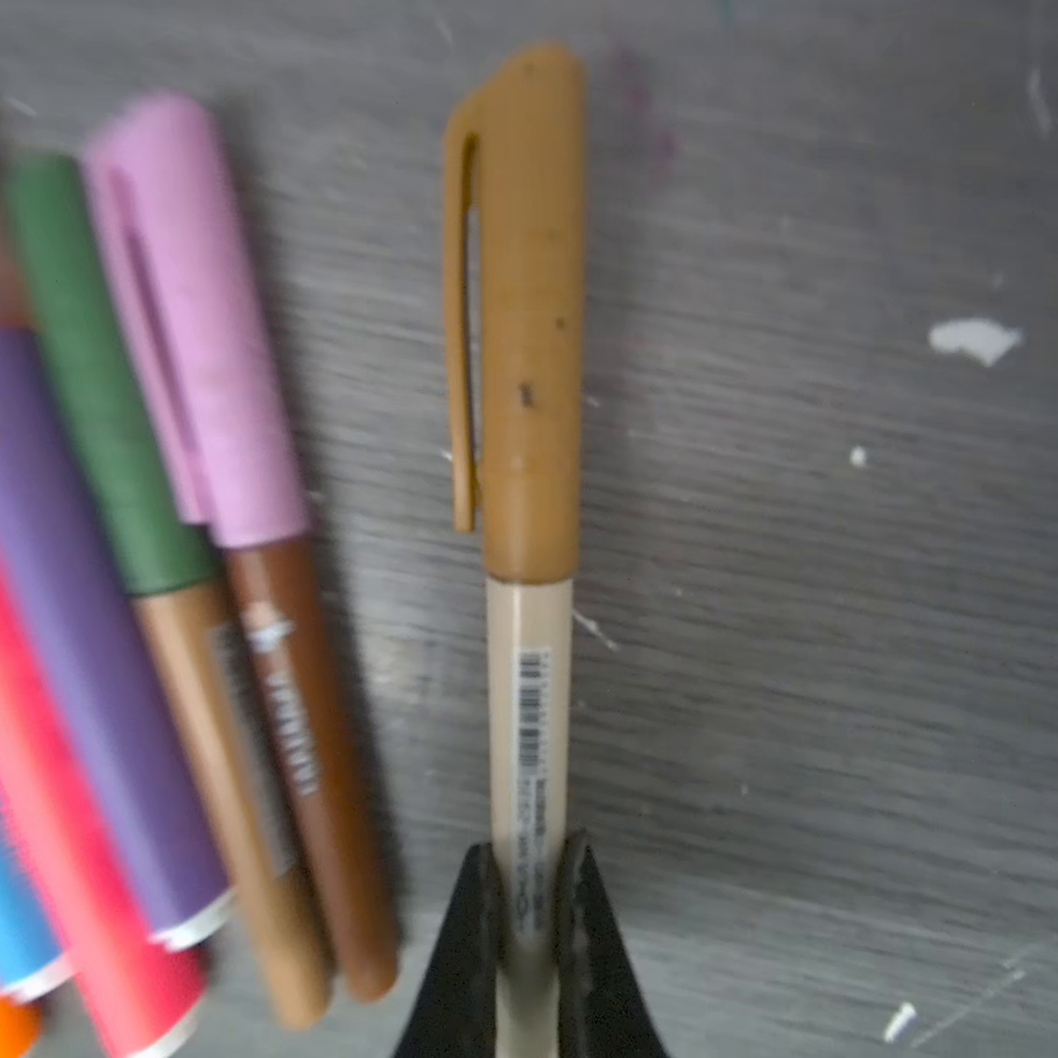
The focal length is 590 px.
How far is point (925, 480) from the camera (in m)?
0.093
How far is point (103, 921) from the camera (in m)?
0.102
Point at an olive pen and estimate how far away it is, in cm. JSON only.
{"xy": [514, 148], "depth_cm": 6.8}
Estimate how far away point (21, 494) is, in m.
0.089
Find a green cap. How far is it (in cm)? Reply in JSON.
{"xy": [161, 548], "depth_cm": 9.1}
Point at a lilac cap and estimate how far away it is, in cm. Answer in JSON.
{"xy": [161, 189], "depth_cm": 8.0}
